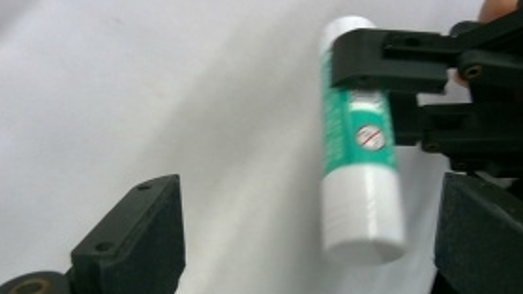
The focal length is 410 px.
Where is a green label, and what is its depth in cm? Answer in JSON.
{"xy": [357, 122], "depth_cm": 14.6}
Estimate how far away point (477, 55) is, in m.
0.121
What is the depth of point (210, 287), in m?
0.194
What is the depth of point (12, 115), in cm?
19.0
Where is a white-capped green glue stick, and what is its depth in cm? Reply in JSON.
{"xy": [360, 188], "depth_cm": 13.5}
